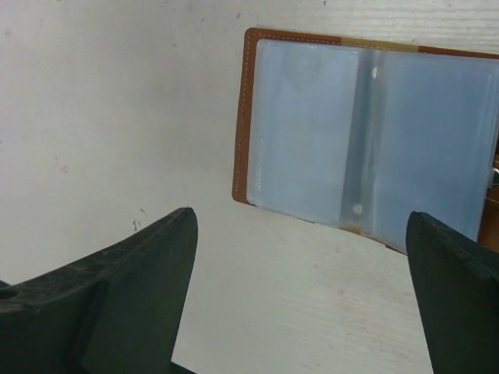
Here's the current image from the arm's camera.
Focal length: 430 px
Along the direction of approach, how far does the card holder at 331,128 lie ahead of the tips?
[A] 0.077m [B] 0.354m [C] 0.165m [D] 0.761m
A
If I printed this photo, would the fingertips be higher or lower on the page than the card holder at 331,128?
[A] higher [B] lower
B
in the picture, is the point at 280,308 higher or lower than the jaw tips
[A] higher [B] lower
B
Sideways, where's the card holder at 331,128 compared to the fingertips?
Right 0.015m.
